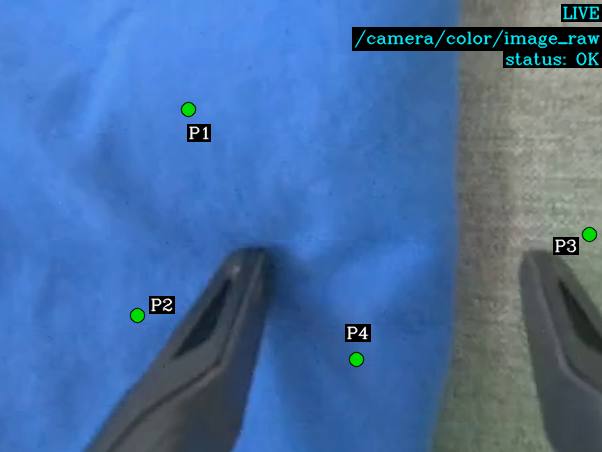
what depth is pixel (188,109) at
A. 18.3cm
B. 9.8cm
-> B.
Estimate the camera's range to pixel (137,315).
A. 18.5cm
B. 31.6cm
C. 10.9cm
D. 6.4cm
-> C.
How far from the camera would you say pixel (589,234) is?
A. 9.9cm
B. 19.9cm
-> A.
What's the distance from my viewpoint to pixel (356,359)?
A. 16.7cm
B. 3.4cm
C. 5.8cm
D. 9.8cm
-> D.
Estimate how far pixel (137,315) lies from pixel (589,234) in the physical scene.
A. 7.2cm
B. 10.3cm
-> A.
